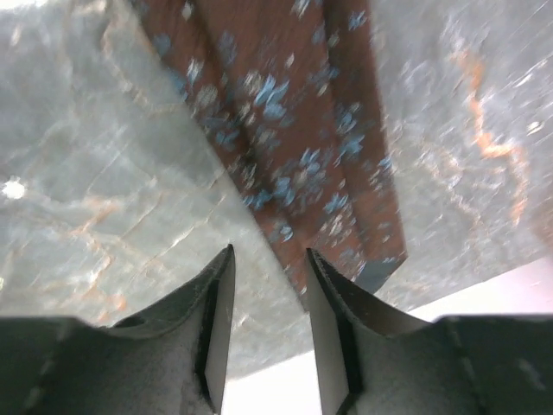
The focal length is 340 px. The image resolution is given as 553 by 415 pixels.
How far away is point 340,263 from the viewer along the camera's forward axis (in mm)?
193

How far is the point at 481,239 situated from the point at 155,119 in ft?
0.797

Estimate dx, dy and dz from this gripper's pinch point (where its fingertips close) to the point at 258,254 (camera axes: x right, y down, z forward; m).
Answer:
(-0.007, 0.005, 0.040)

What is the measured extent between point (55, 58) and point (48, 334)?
0.094 m

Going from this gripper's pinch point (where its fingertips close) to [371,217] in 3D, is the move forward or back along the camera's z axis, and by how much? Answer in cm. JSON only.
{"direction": "forward", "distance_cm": 3.5}

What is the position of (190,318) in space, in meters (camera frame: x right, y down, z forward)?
(-0.019, 0.025, 0.076)

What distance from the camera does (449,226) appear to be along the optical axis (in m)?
0.224

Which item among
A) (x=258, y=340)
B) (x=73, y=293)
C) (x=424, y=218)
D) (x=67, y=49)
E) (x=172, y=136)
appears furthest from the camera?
(x=258, y=340)

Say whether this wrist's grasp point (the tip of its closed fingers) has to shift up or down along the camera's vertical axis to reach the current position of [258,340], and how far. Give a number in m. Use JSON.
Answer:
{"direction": "down", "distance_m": 0.084}

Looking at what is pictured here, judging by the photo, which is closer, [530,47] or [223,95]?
[223,95]

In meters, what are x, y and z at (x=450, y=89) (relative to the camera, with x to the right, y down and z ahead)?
(0.075, -0.051, 0.143)

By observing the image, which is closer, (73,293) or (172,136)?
(172,136)

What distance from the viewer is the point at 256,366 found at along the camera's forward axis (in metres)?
0.306

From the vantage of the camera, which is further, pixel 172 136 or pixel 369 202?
pixel 369 202

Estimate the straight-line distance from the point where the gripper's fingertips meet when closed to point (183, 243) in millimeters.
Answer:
47

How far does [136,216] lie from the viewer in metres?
0.146

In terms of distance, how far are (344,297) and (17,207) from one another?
0.125 meters

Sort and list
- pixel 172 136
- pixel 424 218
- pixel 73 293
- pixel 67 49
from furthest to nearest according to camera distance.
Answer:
pixel 424 218 > pixel 73 293 > pixel 172 136 > pixel 67 49

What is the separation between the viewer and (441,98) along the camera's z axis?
14.6 cm

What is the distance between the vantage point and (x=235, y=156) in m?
0.130

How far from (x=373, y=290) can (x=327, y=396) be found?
15.1cm

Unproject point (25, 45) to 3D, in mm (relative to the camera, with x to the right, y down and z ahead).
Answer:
(-69, -45, 93)

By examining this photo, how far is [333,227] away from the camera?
17.5cm

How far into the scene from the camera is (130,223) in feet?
0.486

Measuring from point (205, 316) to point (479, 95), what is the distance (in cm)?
15.0

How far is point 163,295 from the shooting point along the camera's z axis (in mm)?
192

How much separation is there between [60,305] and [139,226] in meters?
0.071
